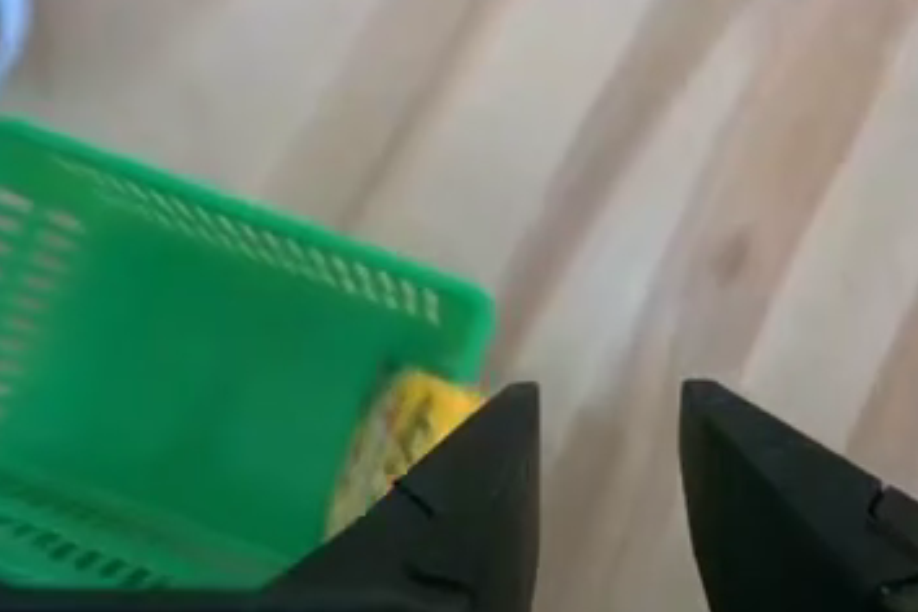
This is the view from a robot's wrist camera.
the green bin at <128, 400> lateral offset from jaws (meters; use signs: + is right) = -0.144
the green bin at <128, 400> forward distance from tips along the gripper's pointing direction (meters) = 0.144
